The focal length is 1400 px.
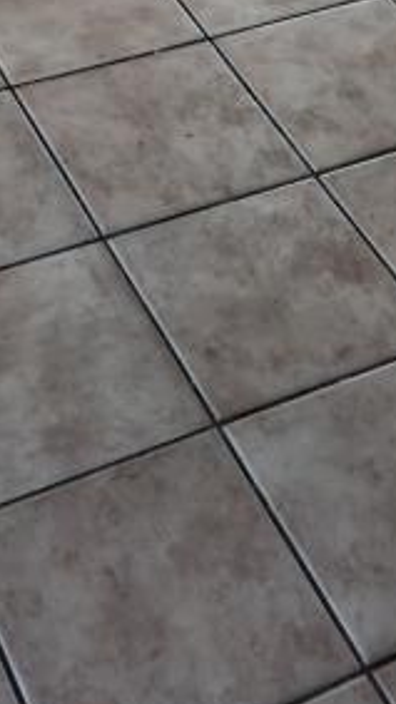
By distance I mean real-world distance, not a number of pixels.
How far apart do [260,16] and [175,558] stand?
3.40ft

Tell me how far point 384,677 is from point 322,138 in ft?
2.83

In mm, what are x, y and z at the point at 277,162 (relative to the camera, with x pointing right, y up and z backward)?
(115, 273, -2009)

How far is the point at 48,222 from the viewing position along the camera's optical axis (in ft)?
6.21

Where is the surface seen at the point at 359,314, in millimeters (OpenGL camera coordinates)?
(210, 49, -1827)

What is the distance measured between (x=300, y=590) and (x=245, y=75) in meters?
0.90

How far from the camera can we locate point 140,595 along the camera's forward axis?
5.02ft

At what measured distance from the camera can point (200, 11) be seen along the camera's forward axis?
2241 mm

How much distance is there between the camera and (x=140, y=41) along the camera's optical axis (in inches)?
85.7

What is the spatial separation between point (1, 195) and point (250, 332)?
0.41 metres

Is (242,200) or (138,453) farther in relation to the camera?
(242,200)

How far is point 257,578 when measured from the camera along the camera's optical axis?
1555 millimetres

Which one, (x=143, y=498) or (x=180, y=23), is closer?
(x=143, y=498)

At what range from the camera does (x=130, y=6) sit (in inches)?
88.1

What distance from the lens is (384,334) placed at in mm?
1807

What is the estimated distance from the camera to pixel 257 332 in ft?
5.88

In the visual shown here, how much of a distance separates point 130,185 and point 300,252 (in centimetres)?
26

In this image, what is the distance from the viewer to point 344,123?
208cm

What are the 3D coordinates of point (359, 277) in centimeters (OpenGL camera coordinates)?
(22, 10, -187)

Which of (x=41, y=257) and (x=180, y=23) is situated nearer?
(x=41, y=257)

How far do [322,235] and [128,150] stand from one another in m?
0.31

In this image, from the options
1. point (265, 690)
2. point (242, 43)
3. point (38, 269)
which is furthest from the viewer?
point (242, 43)

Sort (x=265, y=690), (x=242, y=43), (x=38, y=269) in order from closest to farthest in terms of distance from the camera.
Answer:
(x=265, y=690) → (x=38, y=269) → (x=242, y=43)
